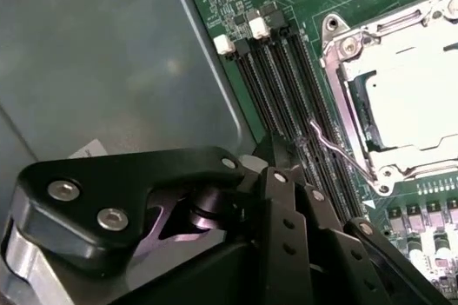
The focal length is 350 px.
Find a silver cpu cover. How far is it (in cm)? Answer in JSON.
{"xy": [420, 76], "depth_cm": 15.5}
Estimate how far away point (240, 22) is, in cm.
17.7
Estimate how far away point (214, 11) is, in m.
0.179
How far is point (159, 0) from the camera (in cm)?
16.0
